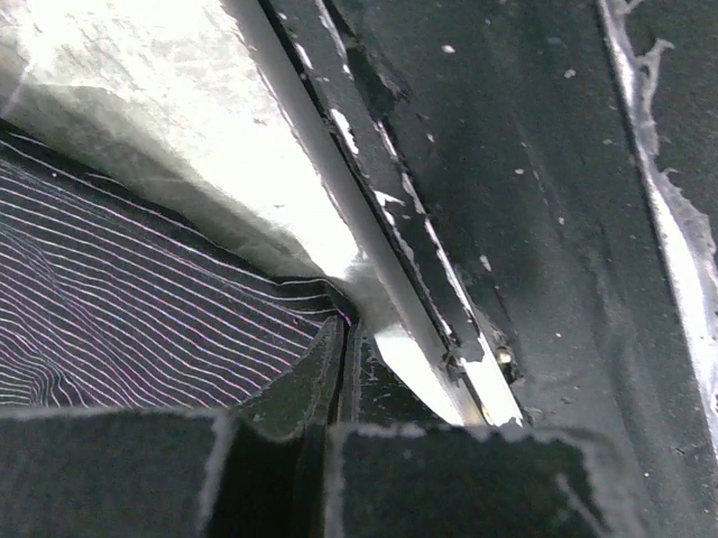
What distance is the spot at (168, 189) from the camera at? I need it in millimetres. A rough figure will do.

144

What distance is the spot at (489, 325) from the camera at? I need it in millimetres. A rough figure will do.

139

Of the spot at (487, 33) and the spot at (189, 122), which is a longer way from the camera?

spot at (189, 122)

Between the spot at (487, 33) and the spot at (429, 95), how far is it? I need it in millimetres. A rough figure will do.

18

In terms of depth, which comes first from the camera: the spot at (137, 122) or the spot at (429, 95)?

spot at (429, 95)

Can you estimate how far the spot at (489, 325) is from the spot at (189, 122)? I need it in millimetres. A rough figure will do.

100

